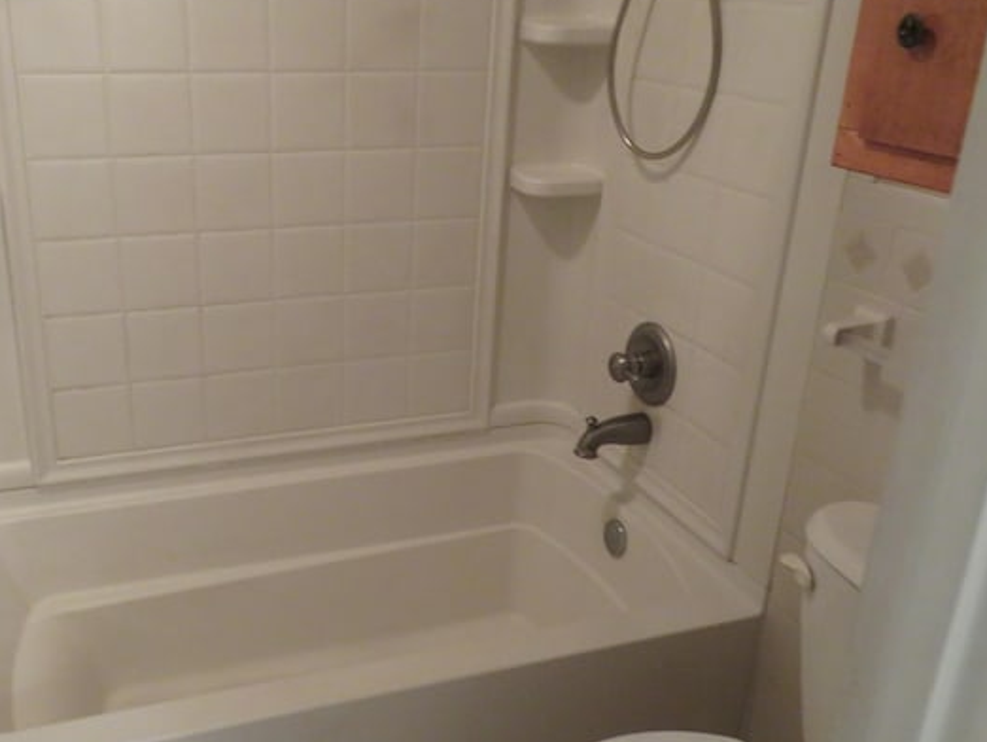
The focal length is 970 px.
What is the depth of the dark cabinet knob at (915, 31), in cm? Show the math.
Opposite edges: (895, 33), (935, 33)
True size ≈ 4.1 cm
Size in the image = 935 - 895 = 40 px
Depth = focal length × true size / size in the image = 970 × 4.1 / 40 = 99.4 cm
